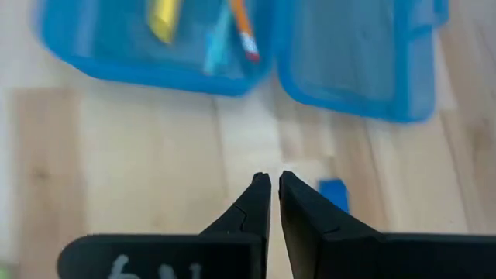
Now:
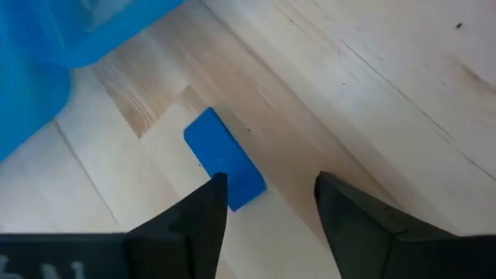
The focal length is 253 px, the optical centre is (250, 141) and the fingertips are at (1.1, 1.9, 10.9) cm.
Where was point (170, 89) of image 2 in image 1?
[320, 149]
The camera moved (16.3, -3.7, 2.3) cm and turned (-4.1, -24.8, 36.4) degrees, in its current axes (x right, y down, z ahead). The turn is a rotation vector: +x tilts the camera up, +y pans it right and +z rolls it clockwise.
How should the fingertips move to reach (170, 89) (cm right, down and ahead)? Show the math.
Same point in image 1: (320, 149)
Lens distortion: small
Without the rotation = (320, 149) rotated by (4.1, 24.8, -36.4) degrees = (437, 37)
Shift in x = 437 - 170 = 267 px
Pixels from centre = 437 - 250 = 187 px
Depth = (focal length * move right - pixels from centre * move ahead) / shift = (253 * 16.3 - 187 * 2.3) / 267 = (4123.9 - 430.1) / 267 = 3693.8 / 267 = 13.8 cm
Right of the camera = (x - centre x) * depth / focal length = (170 - 250) * 13.8 / 253 = -4.4 cm
Down from the camera = (y - centre y) * depth / focal length = (89 - 141) * 13.8 / 253 = -2.8 cm
From the fingertips = (right, down, depth) - fingertips = (-4.4, -2.8, 13.8) - (1.1, 1.9, 10.9) = (-5.5, -4.7, 2.9) cm
Would the fingertips close on that exact spot? no
